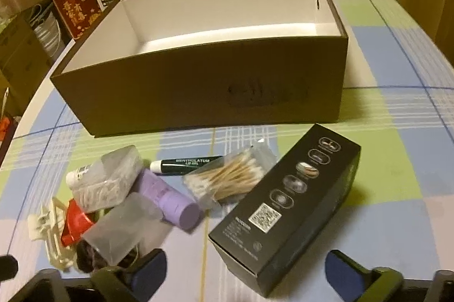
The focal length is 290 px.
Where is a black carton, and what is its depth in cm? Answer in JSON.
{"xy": [262, 237], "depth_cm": 18.0}
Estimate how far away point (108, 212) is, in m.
0.281
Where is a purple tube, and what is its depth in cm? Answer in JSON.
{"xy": [180, 210], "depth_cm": 25.9}
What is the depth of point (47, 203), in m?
0.325
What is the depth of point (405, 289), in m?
0.076
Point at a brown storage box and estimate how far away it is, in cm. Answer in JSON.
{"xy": [251, 46], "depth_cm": 24.7}
